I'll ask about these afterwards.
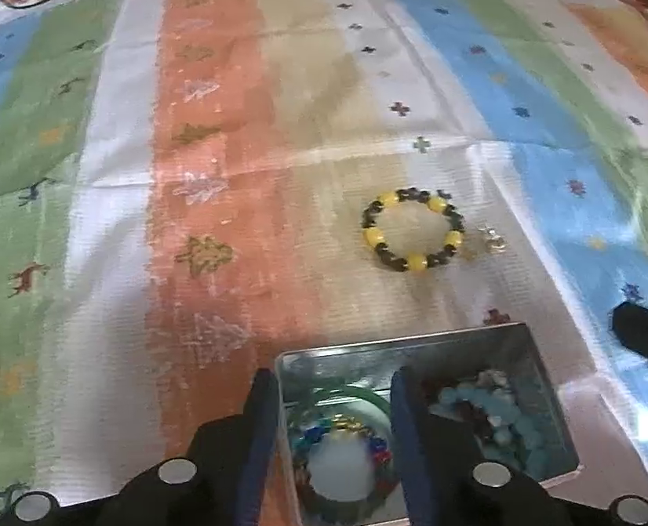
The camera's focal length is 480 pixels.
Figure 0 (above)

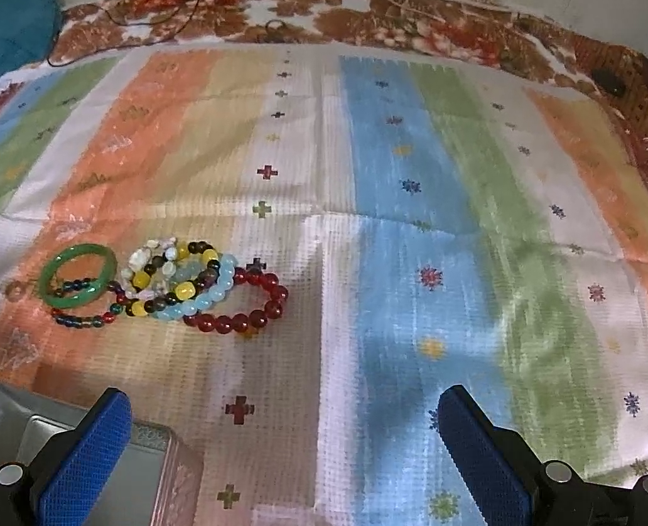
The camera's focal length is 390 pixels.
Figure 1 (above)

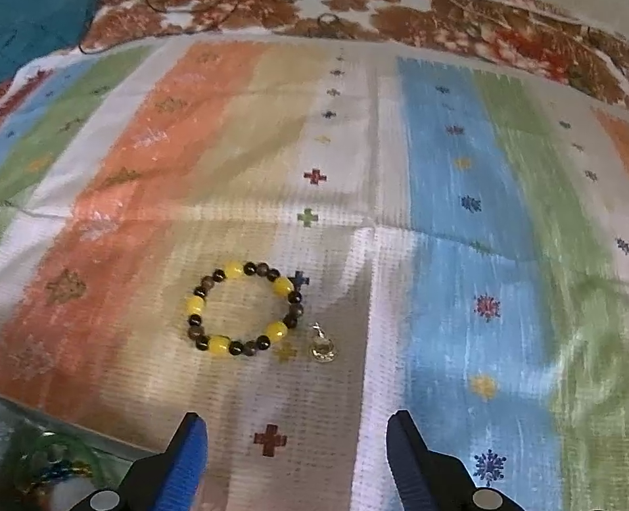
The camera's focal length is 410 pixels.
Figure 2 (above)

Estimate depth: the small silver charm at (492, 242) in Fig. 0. Approx. 14.1 inches.
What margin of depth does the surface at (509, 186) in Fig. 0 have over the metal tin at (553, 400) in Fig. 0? Approx. 6.9 inches.
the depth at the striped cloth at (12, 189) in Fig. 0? Approx. 13.9 inches.
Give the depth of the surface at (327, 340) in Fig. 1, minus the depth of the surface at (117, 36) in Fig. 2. -15.5 inches.
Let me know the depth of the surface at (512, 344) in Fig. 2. Approx. 10.2 inches.
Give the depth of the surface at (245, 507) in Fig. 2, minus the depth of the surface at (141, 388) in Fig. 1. -1.8 inches.
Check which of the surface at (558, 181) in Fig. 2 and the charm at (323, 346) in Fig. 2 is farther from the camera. The surface at (558, 181) in Fig. 2.
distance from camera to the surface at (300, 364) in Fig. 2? Approx. 9.8 inches.
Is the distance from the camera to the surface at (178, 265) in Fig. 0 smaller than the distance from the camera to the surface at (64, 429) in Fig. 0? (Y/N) N.
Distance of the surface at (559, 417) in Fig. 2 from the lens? Approx. 8.9 inches.
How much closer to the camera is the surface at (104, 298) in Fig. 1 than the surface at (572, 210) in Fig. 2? 3.3 inches.
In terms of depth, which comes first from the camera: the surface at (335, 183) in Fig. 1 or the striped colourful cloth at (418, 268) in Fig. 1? The striped colourful cloth at (418, 268) in Fig. 1.
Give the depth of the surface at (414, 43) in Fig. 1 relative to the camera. Approx. 25.4 inches.
